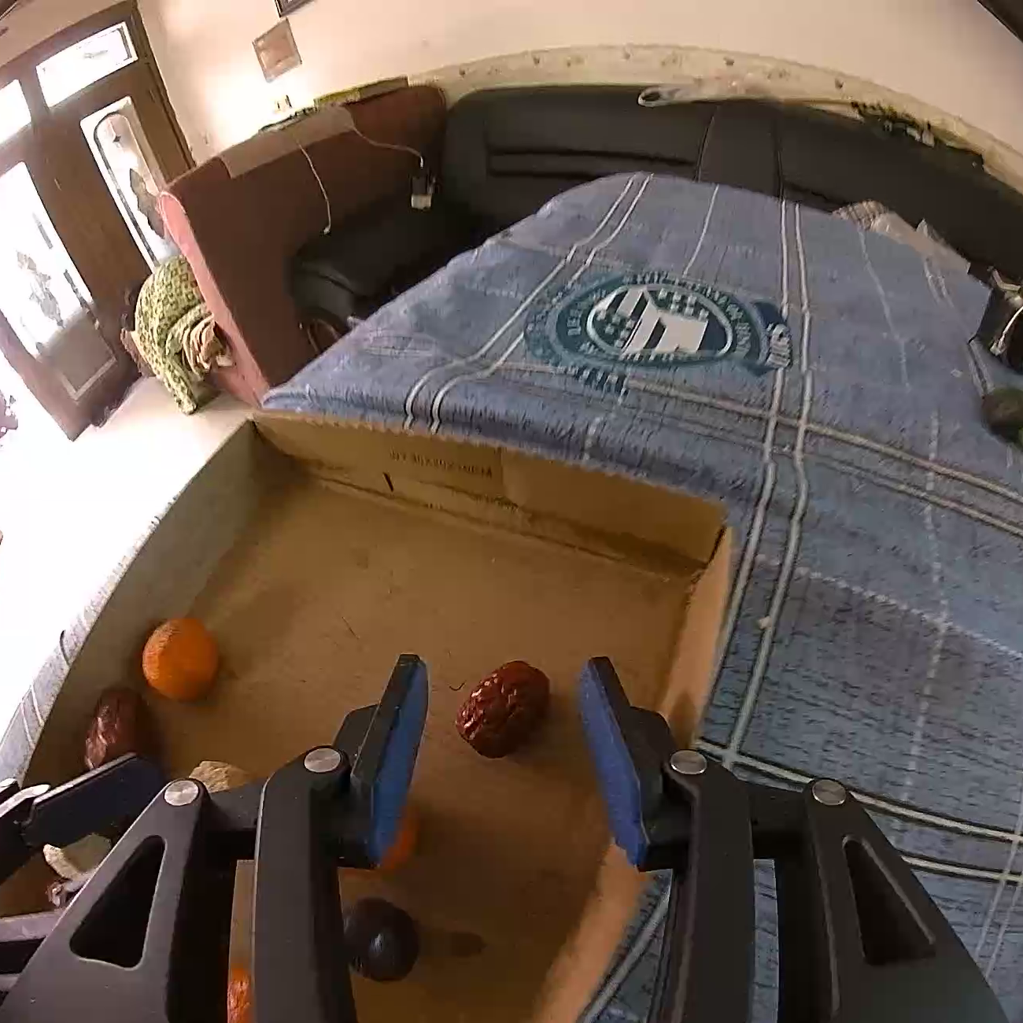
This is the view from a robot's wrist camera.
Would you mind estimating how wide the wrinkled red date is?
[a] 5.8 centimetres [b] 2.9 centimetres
b
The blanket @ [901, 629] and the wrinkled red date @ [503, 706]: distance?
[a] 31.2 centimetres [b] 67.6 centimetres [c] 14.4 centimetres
c
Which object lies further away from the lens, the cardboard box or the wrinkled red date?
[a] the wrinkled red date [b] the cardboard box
b
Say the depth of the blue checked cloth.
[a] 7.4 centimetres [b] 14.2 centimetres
b
